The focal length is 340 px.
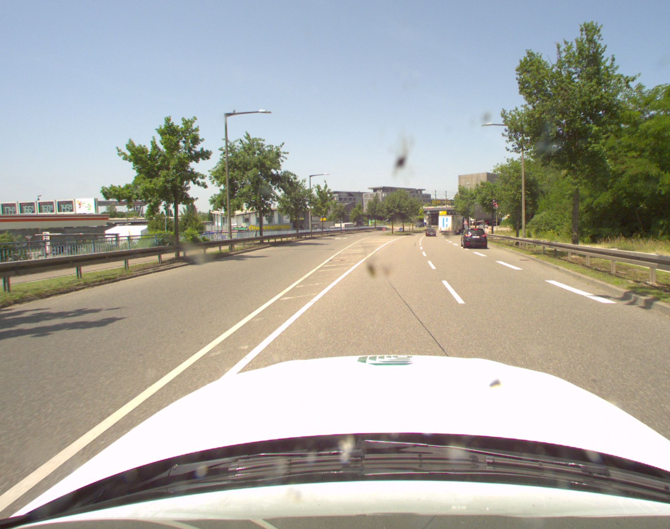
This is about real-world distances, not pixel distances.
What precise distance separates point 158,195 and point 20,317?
9116mm

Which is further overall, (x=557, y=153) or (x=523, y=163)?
(x=523, y=163)

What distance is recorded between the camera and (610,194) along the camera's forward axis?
1854 cm

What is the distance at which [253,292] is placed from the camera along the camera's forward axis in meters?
8.75

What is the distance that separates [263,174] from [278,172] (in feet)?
4.82

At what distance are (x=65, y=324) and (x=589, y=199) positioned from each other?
80.9 ft

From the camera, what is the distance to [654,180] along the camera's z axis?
16.6 m

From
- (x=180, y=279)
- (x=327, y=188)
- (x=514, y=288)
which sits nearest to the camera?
(x=514, y=288)

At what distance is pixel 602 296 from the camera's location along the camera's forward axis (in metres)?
6.82

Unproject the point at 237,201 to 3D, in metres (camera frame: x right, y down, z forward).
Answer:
(-7.26, -4.87, 26.80)

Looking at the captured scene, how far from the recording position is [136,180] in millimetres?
15596

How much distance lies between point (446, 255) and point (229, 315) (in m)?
14.0

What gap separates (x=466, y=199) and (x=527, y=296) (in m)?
44.3

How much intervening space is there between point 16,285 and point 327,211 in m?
44.2

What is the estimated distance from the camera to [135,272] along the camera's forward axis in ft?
40.2

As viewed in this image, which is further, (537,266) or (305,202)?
(305,202)

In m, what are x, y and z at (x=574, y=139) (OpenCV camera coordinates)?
(9.84, -5.00, 12.24)

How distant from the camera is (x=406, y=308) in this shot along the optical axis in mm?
6491

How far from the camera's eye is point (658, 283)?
22.8ft

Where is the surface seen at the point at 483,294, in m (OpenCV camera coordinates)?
(3.43, 0.69, 7.50)

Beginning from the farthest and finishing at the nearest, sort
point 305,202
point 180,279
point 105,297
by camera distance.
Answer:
point 305,202
point 180,279
point 105,297

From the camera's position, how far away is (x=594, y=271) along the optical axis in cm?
925

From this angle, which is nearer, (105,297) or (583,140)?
(105,297)
